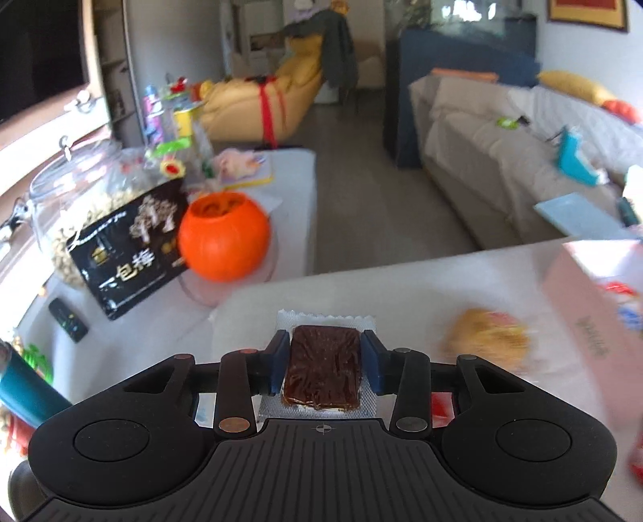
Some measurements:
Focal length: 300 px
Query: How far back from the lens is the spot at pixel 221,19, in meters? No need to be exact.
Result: 3.58
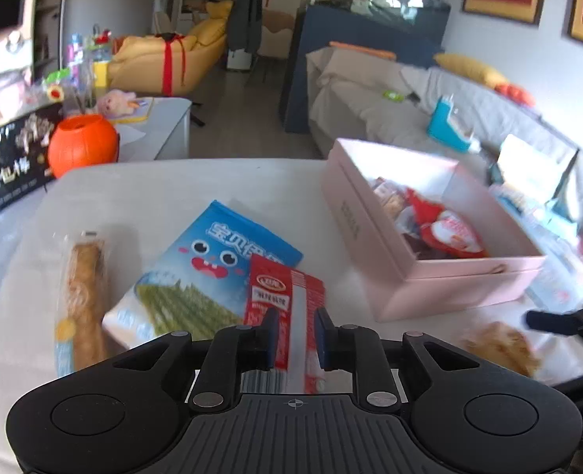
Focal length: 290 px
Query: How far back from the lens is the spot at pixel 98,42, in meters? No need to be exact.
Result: 2.29
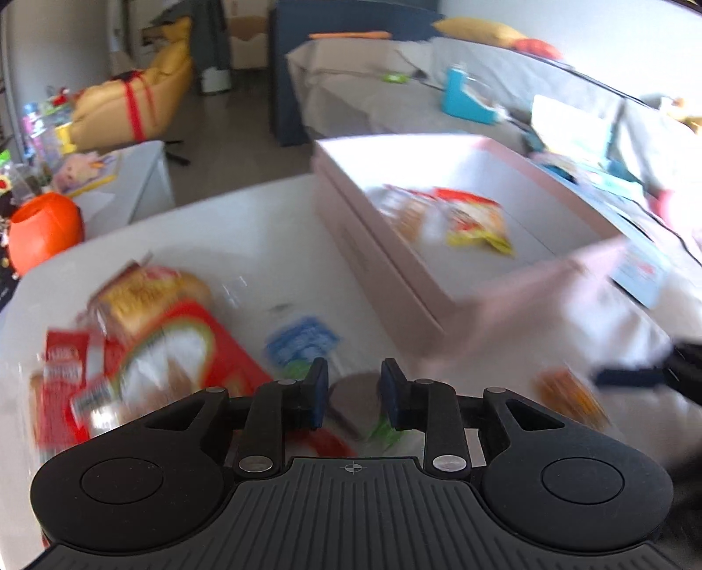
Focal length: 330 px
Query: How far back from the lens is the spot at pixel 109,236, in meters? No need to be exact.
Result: 0.27
